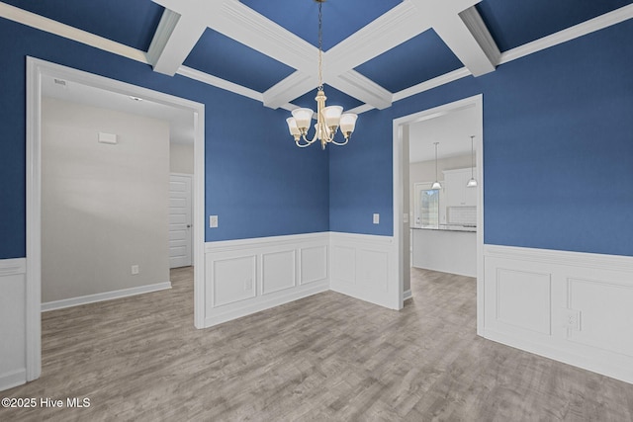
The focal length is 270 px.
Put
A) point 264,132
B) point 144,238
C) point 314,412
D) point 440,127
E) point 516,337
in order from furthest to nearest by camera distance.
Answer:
point 440,127 > point 144,238 > point 264,132 > point 516,337 > point 314,412

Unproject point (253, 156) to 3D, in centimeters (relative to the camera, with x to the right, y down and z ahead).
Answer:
(-83, -72, 355)

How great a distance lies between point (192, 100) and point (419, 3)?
2.42m

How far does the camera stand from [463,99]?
118 inches

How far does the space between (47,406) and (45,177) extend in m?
3.14

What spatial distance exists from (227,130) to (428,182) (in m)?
7.63

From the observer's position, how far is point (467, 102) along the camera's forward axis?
296 cm

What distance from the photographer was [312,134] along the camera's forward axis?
4.37 meters

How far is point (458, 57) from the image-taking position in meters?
2.57

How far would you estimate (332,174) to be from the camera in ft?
14.8

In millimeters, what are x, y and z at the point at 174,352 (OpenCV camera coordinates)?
(-1346, 1342, 2541)

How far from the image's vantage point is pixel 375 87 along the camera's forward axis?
3.32 m

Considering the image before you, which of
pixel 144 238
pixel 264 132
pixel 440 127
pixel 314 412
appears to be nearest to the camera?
pixel 314 412

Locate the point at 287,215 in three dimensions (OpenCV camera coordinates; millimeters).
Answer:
(-427, 72, 3924)

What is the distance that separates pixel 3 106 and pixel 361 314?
3.89 m

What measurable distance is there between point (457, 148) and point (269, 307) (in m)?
6.42

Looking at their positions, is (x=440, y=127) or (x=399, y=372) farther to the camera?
(x=440, y=127)

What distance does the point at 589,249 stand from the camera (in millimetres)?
2256

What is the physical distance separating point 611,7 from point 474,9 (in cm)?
109

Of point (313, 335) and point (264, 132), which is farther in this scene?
point (264, 132)

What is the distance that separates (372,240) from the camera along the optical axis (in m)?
3.89

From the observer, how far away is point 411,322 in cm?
319
